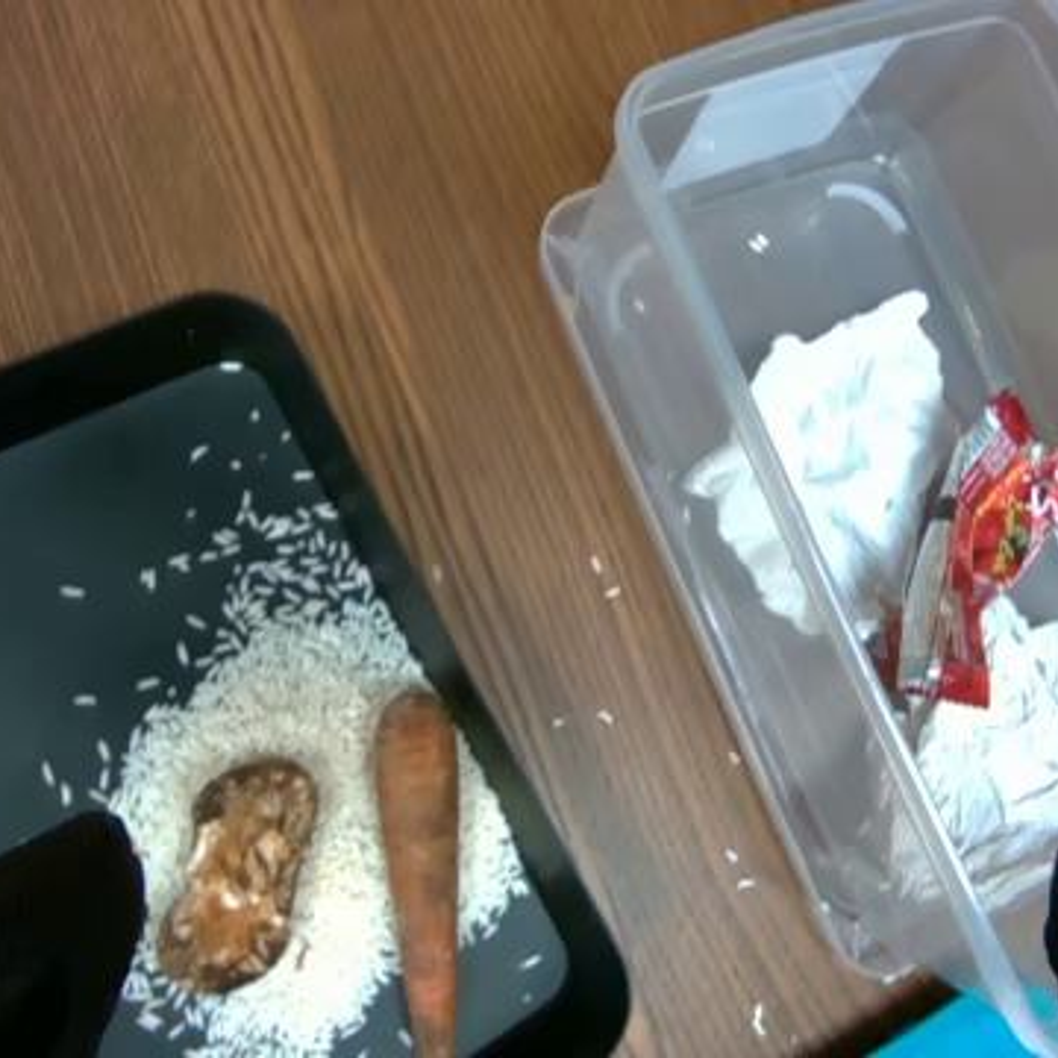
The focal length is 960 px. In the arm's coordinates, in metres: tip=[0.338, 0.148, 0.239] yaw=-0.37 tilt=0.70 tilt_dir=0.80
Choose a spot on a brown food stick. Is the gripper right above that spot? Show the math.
Brown food stick: pixel (415, 762)
Where the gripper would land: (373, 752)
Offset right in the image ≈ 0.012 m
Offset up in the image ≈ -0.003 m
Image right, in the arm's axes = (cos(yaw), sin(yaw)) = (cos(-0.37), sin(-0.37)) = (0.932, -0.362)
Image up, in the arm's axes = (-sin(yaw), cos(yaw)) = (0.362, 0.932)
Move = offset right × image right + offset up × image up = 0.012 × (0.932, -0.362) + (-0.003) × (0.362, 0.932) = (0.010, -0.007) m
Goal = tip + move = (0.338, 0.148) + (0.010, -0.007) = (0.348, 0.141) m
Distance to move = √(0.010² + (-0.007)²) = 0.012 m
Lined up (within 0.02 m)? 0.012 < 0.02, so yes
